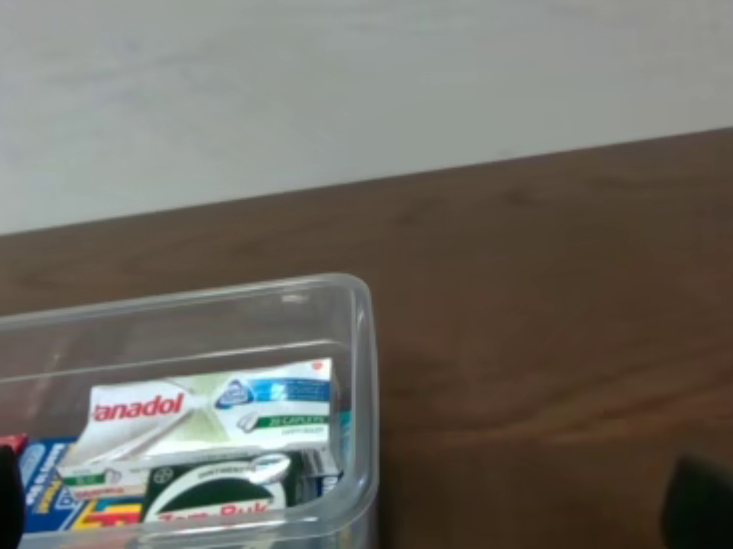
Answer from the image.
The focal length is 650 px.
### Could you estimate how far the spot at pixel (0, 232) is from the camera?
The range from the camera to the spot at pixel (0, 232) is 25 inches.

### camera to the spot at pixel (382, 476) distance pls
The depth of the spot at pixel (382, 476) is 12 inches.

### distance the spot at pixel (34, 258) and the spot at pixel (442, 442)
The 3D distance between the spot at pixel (34, 258) and the spot at pixel (442, 442) comes to 17 inches.

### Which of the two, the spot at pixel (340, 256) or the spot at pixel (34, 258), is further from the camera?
Between the spot at pixel (340, 256) and the spot at pixel (34, 258), the more distant from the lens is the spot at pixel (34, 258).

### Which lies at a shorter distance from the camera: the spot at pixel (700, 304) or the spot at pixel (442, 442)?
Looking at the spot at pixel (700, 304) and the spot at pixel (442, 442), the camera sits closer to the spot at pixel (442, 442).

